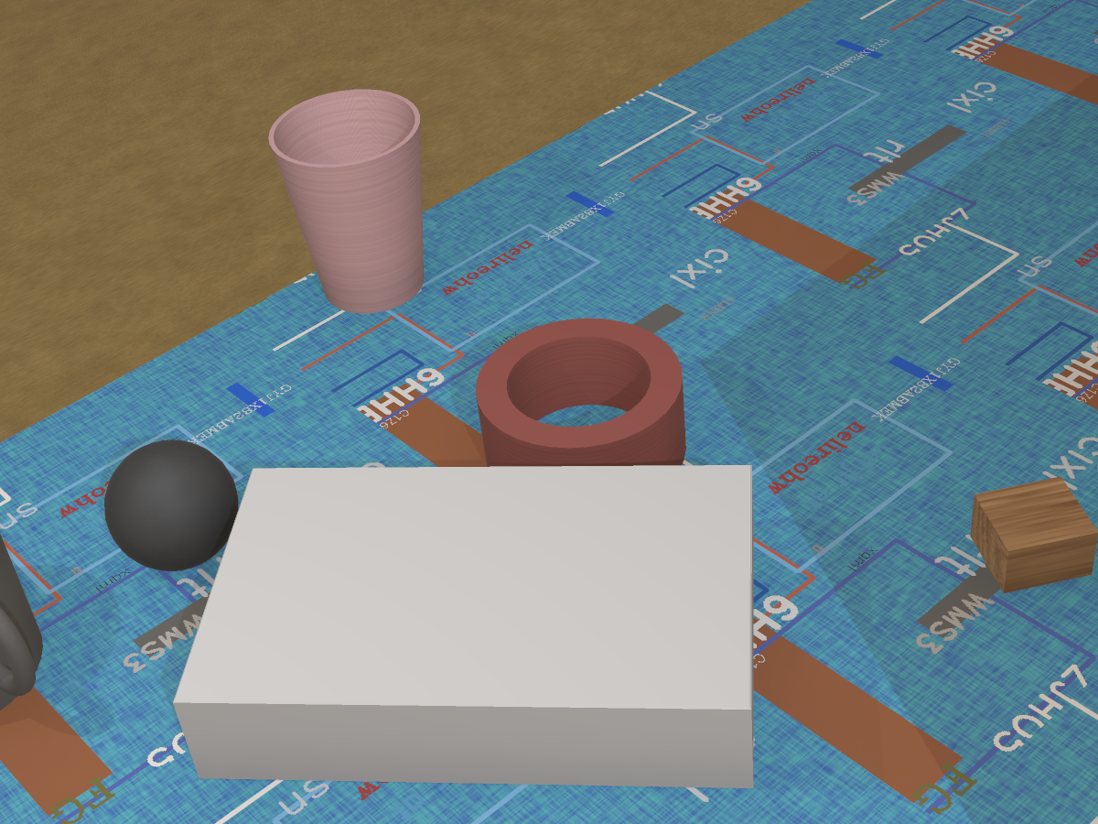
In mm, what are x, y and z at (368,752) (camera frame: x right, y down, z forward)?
(-79, 149, 743)

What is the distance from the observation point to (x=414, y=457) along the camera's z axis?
927 mm

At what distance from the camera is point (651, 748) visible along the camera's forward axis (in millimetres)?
724

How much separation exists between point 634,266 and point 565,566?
0.32 metres

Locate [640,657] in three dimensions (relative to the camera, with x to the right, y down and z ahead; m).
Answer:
(0.039, 0.106, 0.728)

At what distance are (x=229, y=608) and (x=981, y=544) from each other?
1.188 feet

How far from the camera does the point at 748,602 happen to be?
747mm

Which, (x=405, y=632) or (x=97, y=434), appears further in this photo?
(x=97, y=434)

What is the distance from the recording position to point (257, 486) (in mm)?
838

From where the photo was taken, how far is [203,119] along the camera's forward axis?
313.4 cm

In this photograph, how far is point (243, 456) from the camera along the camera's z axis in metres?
0.94

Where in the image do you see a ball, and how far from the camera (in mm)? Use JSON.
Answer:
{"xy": [171, 505], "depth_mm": 831}

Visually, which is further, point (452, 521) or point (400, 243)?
point (400, 243)

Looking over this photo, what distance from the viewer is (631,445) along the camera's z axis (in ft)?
2.80

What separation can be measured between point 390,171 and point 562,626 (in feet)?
1.10

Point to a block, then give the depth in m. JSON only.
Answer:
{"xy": [1033, 535], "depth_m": 0.799}

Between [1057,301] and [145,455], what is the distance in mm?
522

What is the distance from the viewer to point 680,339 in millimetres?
987

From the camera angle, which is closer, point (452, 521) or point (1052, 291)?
point (452, 521)
